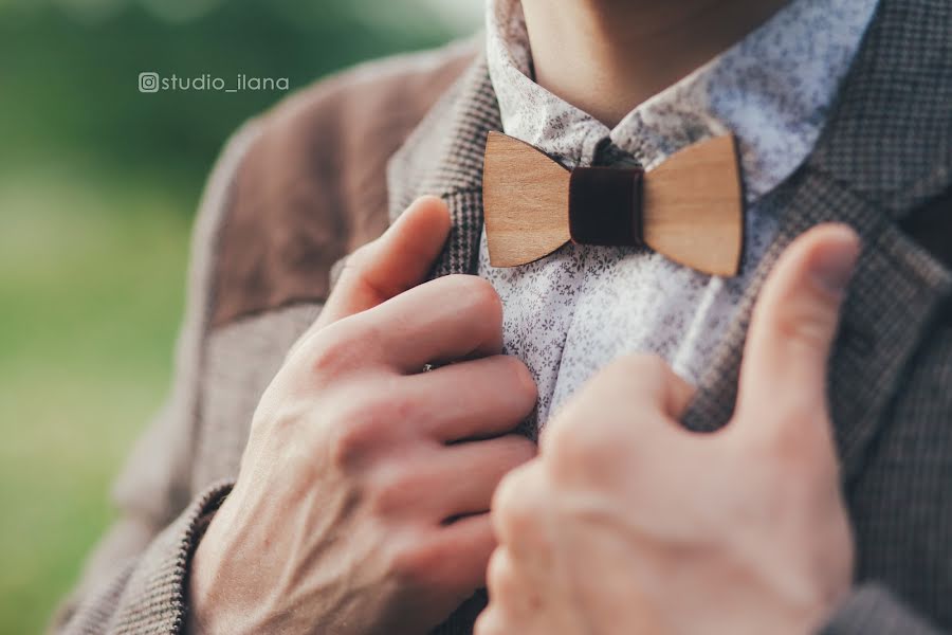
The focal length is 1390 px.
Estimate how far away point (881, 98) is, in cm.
54.1
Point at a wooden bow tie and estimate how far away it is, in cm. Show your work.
Location: (616, 204)
Endpoints: (482, 200), (743, 211)
Size in pixels = sqrt((743 - 482)**2 + (211 - 200)**2) = 261 px
Real size ~ 10.6 cm
Depth = focal length * real size / size in pixels = 1390 * 10.6 / 261 = 56.5 cm
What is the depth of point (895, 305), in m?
0.511
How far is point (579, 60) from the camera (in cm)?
61.7
